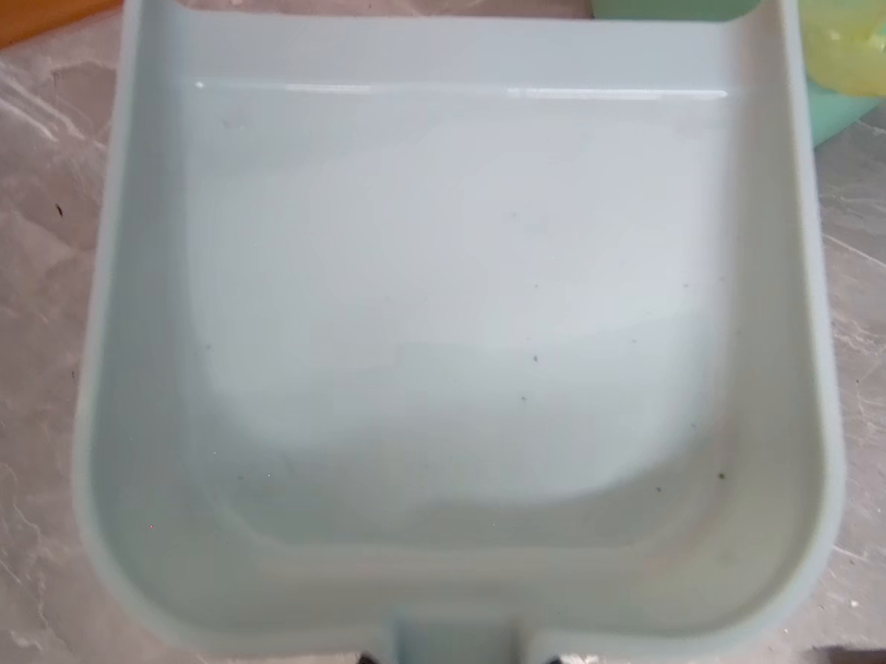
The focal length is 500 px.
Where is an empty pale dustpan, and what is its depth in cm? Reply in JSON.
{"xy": [459, 303], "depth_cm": 10.2}
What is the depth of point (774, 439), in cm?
8.8
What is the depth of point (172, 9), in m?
0.100
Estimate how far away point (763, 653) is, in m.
0.260
